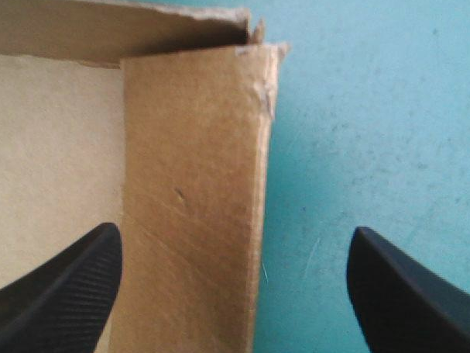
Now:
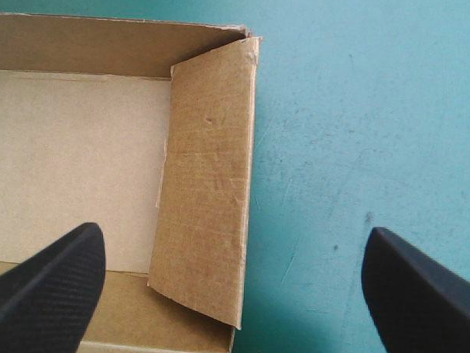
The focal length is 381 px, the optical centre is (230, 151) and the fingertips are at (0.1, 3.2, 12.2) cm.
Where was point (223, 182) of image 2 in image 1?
[201, 334]
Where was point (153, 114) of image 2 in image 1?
[102, 125]
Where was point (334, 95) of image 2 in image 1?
[399, 102]
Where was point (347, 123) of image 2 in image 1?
[416, 153]
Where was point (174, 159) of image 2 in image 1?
[131, 230]
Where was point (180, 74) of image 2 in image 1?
[134, 81]
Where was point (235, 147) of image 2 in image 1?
[222, 283]
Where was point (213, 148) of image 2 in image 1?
[186, 254]
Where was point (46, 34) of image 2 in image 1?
out of view
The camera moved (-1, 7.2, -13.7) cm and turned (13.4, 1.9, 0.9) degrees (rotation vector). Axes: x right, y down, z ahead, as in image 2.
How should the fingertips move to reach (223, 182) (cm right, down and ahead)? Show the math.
Same point in image 1: (201, 334)
Lens distortion: small
With the camera's turn undone = (201, 334) rotated by (-13.4, -1.9, -0.9) degrees = (187, 462)
Disparity in y = 462 − 182 = 280 px
Pixels from centre = 462 − 151 = 311 px
Depth = (focal length × move down − pixels from centre × move ahead) ÷ disparity = (381 × 7.2 − 311 × (-13.7)) ÷ 280 = (2743.2 − (-4260.7)) ÷ 280 = 7003.9 ÷ 280 = 25.0 cm
Right of the camera = (x − centre x) × depth ÷ focal length = (223 − 230) × 25.0 ÷ 381 = -0.5 cm
Down from the camera = (y − centre y) × depth ÷ focal length = (182 − 151) × 25.0 ÷ 381 = 2.0 cm
Offset = (right, down, depth) − fingertips = (-0.5, 2.0, 25.0) − (0.1, 3.2, 12.2) = (-0.6, -1.2, 12.8) cm
Would the fingertips close on that exact spot? no
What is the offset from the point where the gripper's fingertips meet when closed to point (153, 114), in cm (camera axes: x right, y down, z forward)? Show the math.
Same point in image 1: (102, 125)
Lens distortion: small
With the camera's turn undone = (102, 125) rotated by (-13.4, -1.9, -0.9) degrees = (86, 217)
Disparity in y = 217 − 114 = 103 px
Pixels from centre = 217 − 151 = 66 px
Depth = (focal length × move down − pixels from centre × move ahead) ÷ disparity = (381 × 7.2 − 66 × (-13.7)) ÷ 103 = (2743.2 − (-904.2)) ÷ 103 = 3647.4 ÷ 103 = 35.4 cm
Right of the camera = (x − centre x) × depth ÷ focal length = (153 − 230) × 35.4 ÷ 381 = -7.2 cm
Down from the camera = (y − centre y) × depth ÷ focal length = (114 − 151) × 35.4 ÷ 381 = -3.4 cm
Offset = (right, down, depth) − fingertips = (-7.2, -3.4, 35.4) − (0.1, 3.2, 12.2) = (-7.3, -6.6, 23.2) cm
Would the fingertips close on that exact spot? no
